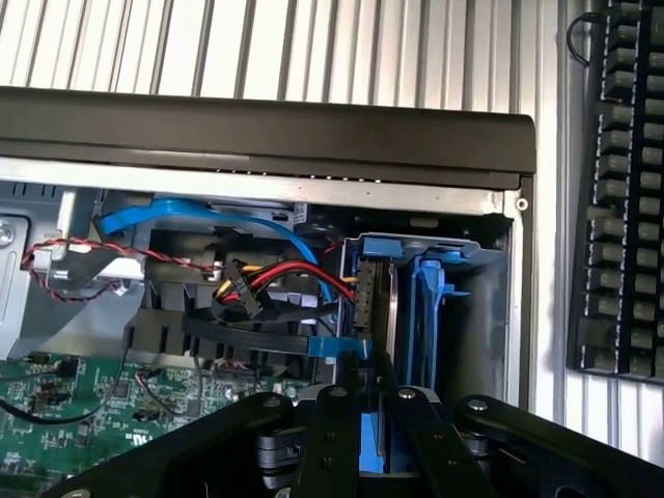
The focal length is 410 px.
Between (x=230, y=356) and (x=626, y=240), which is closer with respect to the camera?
(x=230, y=356)

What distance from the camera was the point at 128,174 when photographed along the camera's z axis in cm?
17.4

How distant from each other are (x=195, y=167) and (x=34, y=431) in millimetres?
279

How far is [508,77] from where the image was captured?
1.145 feet

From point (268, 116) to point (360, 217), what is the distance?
0.059 m

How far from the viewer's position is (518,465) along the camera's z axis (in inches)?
3.59

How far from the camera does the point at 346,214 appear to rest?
0.185 m

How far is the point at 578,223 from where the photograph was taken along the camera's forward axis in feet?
1.042

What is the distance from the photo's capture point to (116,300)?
32.9 cm

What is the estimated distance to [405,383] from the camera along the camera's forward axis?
0.661 feet

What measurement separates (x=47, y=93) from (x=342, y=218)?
0.147m

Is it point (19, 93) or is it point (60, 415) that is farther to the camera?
point (60, 415)

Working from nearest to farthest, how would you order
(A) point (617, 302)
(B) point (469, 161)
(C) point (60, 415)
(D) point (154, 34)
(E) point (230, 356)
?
(B) point (469, 161) < (E) point (230, 356) < (A) point (617, 302) < (C) point (60, 415) < (D) point (154, 34)

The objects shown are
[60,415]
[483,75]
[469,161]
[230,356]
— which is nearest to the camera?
[469,161]

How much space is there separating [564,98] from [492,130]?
0.234 m

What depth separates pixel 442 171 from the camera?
166 millimetres

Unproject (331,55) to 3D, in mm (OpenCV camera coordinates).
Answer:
(0, -177, 363)

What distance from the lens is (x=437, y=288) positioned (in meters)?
0.188

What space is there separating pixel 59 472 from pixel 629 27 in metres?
0.548

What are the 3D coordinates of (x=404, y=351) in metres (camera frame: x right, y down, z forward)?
(0.036, 0.049, 0.206)

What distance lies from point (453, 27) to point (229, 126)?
0.281 metres

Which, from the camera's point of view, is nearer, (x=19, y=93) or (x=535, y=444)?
(x=535, y=444)

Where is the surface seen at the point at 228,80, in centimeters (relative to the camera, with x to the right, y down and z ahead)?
(-9.3, -15.7, 36.7)
